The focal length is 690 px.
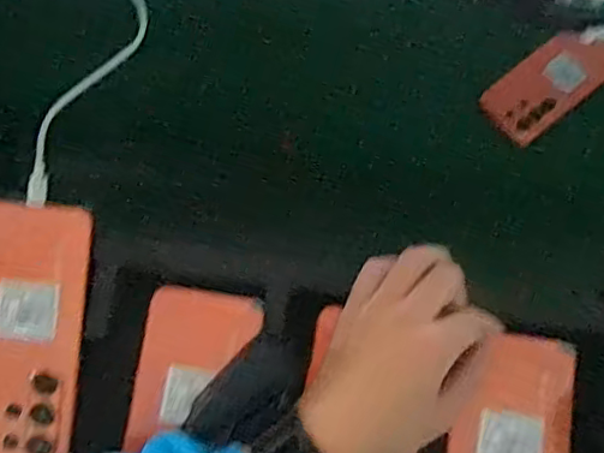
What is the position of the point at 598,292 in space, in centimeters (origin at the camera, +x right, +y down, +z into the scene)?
(37.3, 8.3, 86.4)

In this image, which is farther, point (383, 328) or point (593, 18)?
point (383, 328)

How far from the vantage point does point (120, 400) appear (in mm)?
463

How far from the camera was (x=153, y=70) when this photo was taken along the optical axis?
0.48 meters

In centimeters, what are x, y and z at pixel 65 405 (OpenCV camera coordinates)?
(-15.4, 11.7, 45.6)

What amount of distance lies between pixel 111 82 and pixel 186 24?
0.07m

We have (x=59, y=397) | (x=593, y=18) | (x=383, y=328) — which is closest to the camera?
(x=593, y=18)

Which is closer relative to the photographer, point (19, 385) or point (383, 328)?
point (383, 328)

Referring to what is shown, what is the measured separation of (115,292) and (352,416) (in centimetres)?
18.3

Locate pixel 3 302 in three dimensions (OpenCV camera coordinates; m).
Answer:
(-0.197, 0.050, 0.459)

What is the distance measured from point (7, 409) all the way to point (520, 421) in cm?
33.7

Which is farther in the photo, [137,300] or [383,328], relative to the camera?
[137,300]

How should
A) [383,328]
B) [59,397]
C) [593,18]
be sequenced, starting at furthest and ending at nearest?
[59,397]
[383,328]
[593,18]

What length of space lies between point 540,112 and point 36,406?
2.057ft

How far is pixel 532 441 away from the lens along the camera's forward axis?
0.45 meters

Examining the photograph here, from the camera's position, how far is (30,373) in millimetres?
460

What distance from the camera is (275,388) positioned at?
1.348 feet

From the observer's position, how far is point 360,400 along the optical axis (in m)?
0.40

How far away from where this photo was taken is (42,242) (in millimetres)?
462

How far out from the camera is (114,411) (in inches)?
18.17

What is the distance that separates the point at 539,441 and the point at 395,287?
0.14 meters

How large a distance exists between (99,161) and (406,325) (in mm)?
234

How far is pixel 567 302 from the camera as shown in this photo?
0.89m
